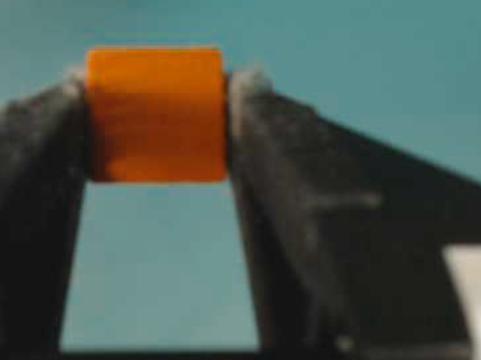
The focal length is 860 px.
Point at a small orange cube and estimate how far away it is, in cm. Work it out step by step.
Position in the image: (157, 114)
Endpoints: (89, 115), (226, 115)
Size in the image = 226 - 89 = 137 px
True size ≈ 2.2 cm
Distance from the camera = focal length · true size / size in the image = 860 · 2.2 / 137 = 13.8 cm
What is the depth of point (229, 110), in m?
0.143
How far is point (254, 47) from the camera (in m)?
0.329
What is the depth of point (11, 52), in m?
0.339
